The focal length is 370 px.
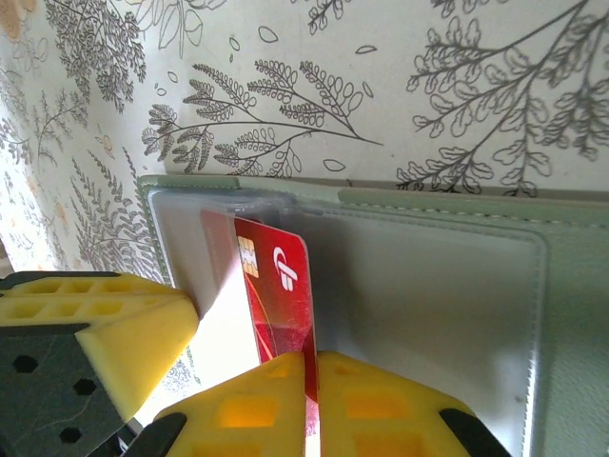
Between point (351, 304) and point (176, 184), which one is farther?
point (176, 184)

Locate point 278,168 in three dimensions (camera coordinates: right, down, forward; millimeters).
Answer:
(-8, -17, 107)

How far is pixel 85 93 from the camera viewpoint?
0.574 ft

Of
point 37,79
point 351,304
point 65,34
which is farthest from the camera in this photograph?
point 37,79

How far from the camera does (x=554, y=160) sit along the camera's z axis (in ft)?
0.206

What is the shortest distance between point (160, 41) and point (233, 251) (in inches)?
2.94

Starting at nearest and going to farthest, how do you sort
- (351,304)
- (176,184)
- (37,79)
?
(351,304) → (176,184) → (37,79)

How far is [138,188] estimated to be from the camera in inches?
6.66

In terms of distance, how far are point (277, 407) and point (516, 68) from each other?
7.2 cm

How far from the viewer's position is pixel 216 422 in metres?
0.062

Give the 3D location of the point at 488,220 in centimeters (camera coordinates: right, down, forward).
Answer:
(3.5, -0.1, 7.1)

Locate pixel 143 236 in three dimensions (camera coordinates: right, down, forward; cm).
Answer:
(-8.2, 0.4, 18.5)

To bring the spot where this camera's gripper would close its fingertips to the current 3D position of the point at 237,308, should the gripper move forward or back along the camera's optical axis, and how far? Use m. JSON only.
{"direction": "forward", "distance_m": 0.036}

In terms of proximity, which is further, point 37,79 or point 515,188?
point 37,79

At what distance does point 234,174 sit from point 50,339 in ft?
0.237

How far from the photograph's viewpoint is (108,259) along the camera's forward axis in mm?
231

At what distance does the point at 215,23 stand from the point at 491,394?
0.382 feet

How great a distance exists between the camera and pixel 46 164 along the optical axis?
9.96 inches

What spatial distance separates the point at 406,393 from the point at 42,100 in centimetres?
25.1

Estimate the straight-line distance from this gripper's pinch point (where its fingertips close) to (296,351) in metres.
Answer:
0.008

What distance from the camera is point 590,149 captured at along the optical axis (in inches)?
2.32

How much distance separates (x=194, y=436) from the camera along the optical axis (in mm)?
57

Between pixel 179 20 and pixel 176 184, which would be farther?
pixel 176 184

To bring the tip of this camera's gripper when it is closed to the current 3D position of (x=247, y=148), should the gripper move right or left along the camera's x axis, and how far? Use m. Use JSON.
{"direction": "left", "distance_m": 0.019}

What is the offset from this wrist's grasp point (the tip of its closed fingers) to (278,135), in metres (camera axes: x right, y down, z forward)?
(-0.009, -0.061, 0.009)

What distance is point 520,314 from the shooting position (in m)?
0.070

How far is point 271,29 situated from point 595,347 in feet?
0.313
